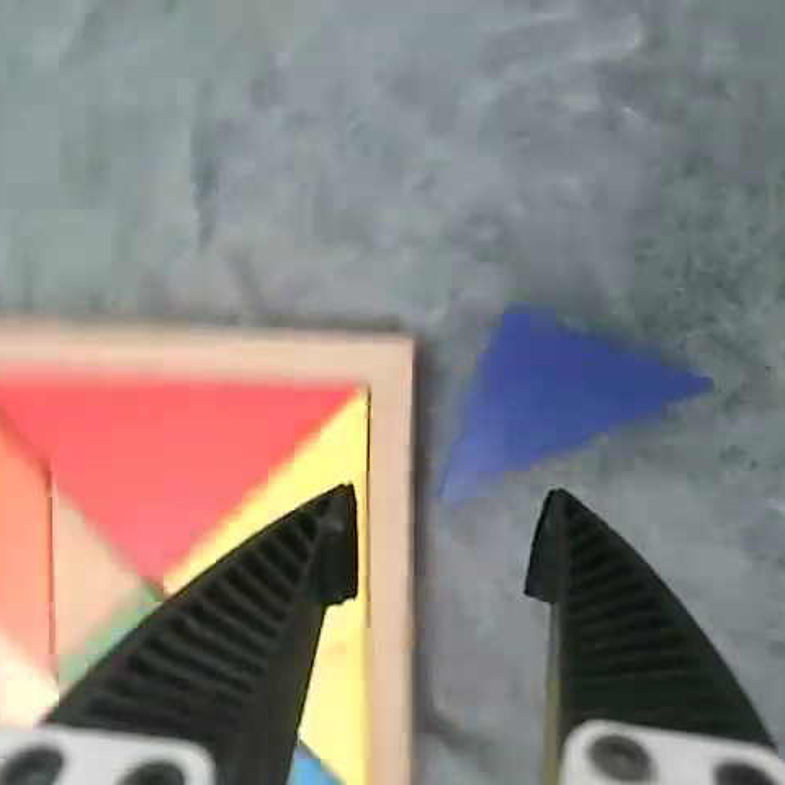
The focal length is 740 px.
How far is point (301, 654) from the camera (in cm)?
10.2
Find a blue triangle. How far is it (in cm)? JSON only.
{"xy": [556, 399], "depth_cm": 16.5}
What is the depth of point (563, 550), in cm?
10.9
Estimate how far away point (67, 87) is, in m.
0.183
